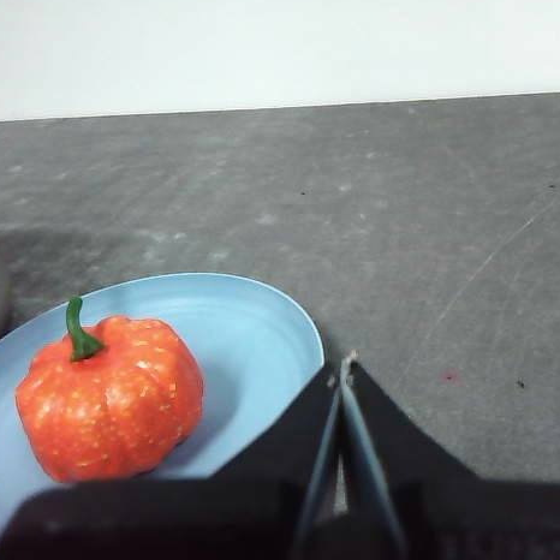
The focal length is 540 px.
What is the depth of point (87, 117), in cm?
79.8
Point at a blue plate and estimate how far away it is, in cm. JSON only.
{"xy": [249, 326], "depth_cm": 33.7}
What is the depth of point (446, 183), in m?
0.502
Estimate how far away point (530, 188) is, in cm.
47.5
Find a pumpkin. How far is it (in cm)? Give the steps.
Location: (111, 398)
Edges: (93, 356), (143, 471)
Size in the image = √((143 - 93)² + (471 - 356)²) = 125 px
Physical size ≈ 5.6 cm
Depth = focal length · physical size / size in the image = 540 · 5.6 / 125 = 24.2 cm
